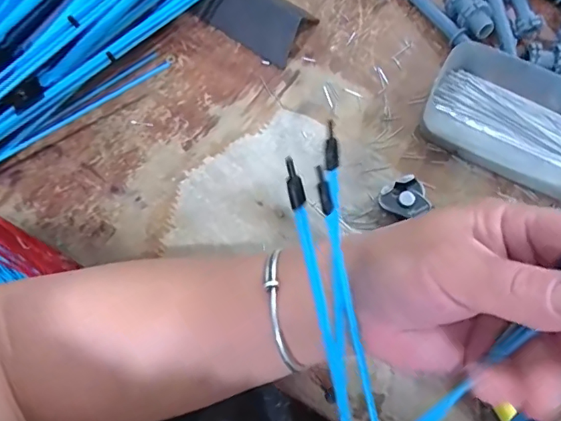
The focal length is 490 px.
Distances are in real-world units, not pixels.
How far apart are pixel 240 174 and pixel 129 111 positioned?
0.091 meters

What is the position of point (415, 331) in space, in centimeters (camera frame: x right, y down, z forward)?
(5.7, 5.1, 20.2)

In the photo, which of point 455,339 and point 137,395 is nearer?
point 455,339

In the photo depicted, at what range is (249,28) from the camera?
1.181 feet

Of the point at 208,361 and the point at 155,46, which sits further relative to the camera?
the point at 155,46

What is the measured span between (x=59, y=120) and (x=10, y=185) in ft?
0.171

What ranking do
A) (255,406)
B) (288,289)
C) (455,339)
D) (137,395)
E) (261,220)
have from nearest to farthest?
(455,339), (288,289), (137,395), (261,220), (255,406)

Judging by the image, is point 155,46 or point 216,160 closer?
point 216,160

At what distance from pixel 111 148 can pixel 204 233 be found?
90 mm

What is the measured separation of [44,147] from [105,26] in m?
0.090

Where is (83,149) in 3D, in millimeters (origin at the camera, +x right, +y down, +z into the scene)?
(-129, -40, 341)

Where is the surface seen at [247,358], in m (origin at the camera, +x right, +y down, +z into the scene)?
(-0.015, 0.070, 0.236)

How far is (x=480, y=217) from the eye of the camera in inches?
7.68

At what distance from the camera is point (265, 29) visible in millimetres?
352

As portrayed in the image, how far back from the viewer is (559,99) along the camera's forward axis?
32.2cm

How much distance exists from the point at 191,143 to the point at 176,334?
139 millimetres

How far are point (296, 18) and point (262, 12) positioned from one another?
30 mm

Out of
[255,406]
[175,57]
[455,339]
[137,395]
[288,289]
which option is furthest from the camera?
[255,406]

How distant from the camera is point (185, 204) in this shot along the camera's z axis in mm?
324

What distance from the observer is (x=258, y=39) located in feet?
1.169

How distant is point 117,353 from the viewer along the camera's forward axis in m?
0.245

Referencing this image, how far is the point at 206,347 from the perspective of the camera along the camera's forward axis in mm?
241

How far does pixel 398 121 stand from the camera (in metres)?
0.332
